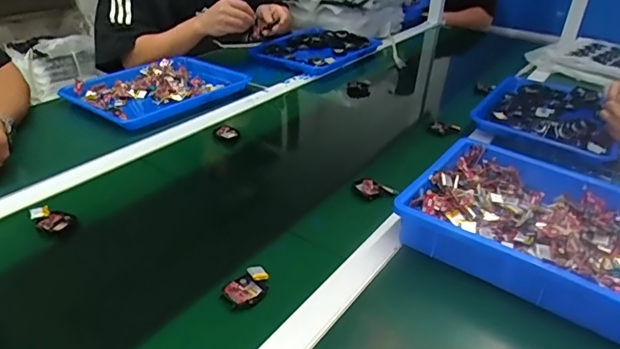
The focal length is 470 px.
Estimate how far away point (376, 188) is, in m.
0.708
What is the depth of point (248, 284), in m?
0.520
